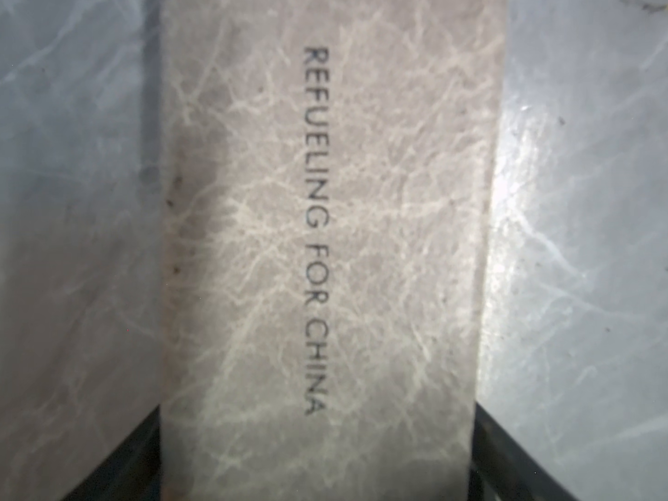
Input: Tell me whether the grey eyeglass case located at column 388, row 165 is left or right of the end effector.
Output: Right for the grey eyeglass case located at column 388, row 165.
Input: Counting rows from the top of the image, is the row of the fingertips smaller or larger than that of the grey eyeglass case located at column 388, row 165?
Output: The row number is larger for the fingertips.
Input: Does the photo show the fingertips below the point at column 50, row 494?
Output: No.
